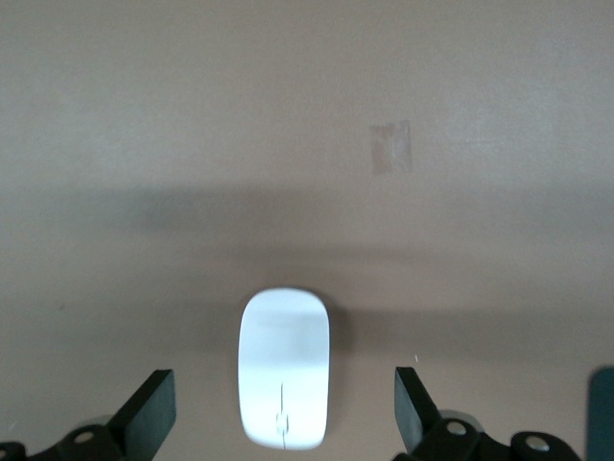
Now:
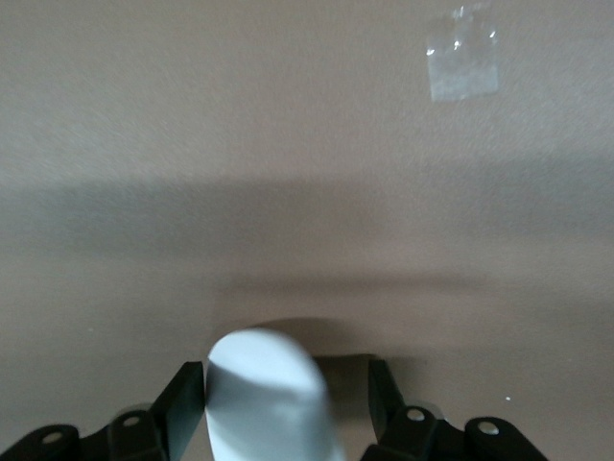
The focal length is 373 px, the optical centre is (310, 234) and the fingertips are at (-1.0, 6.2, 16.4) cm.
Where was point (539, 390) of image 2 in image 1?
[447, 342]
